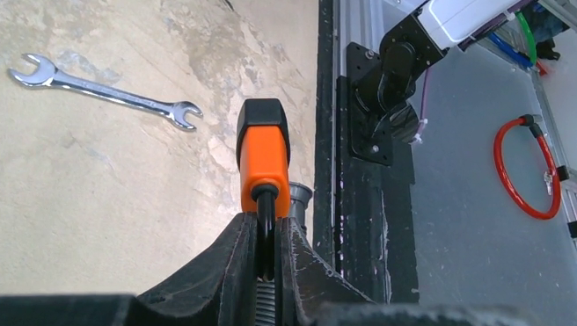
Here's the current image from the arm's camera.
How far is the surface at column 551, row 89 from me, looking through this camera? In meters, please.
2.641 meters from the camera.
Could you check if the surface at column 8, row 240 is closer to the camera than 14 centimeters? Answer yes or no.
No
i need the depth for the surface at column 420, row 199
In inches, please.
About 20.8 inches.
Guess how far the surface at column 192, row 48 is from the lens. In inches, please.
17.4 inches, roughly.
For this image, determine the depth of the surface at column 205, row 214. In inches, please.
14.6 inches.
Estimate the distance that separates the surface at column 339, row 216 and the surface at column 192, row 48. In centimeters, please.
I get 26.3 centimeters.
